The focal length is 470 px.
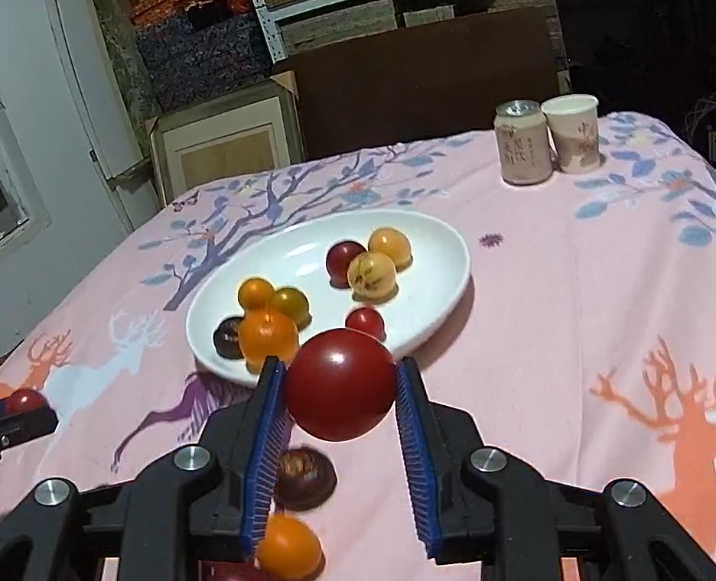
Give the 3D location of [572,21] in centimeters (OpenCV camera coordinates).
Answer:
(59.2, -71.3, 102.8)

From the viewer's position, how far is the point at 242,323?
0.362 m

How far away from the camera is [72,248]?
141.6 centimetres

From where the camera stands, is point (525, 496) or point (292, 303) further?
point (292, 303)

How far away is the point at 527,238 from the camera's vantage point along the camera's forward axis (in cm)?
43.9

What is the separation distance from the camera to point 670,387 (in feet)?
0.809

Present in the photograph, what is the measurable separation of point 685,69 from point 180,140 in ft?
5.588

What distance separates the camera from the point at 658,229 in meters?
0.370

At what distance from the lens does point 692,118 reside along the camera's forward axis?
40.50 inches

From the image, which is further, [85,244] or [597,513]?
[85,244]

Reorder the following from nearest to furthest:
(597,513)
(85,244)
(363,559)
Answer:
(597,513) < (363,559) < (85,244)

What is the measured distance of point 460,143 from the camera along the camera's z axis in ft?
2.239

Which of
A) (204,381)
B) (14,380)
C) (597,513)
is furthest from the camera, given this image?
(14,380)

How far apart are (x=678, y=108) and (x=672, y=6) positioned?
0.965 ft

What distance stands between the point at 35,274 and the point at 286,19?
3.909 feet

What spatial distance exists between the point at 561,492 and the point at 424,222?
0.400 metres

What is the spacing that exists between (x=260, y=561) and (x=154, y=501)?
0.188 m

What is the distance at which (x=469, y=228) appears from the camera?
1.586ft

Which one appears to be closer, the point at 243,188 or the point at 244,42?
the point at 243,188

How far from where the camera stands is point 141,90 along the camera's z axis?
1.637 m

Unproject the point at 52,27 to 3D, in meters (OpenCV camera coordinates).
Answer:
(-1.086, -0.914, 1.215)

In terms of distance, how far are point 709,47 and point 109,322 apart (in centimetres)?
152.4

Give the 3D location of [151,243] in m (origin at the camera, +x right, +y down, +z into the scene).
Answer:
(-0.322, -0.070, 0.685)
